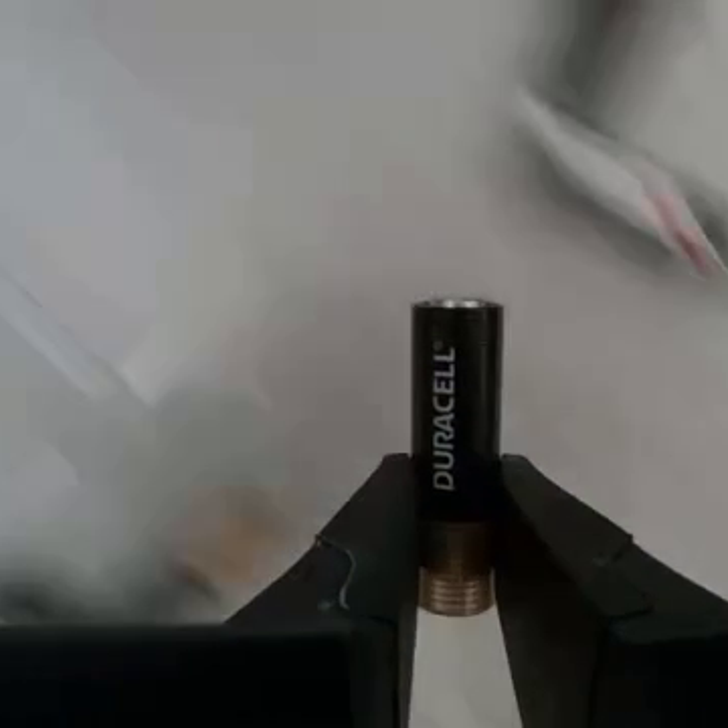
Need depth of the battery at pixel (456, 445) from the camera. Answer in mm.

95 millimeters from the camera.

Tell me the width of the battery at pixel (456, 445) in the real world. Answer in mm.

About 12 millimeters.

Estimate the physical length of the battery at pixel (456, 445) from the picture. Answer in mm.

Approximately 45 millimeters.

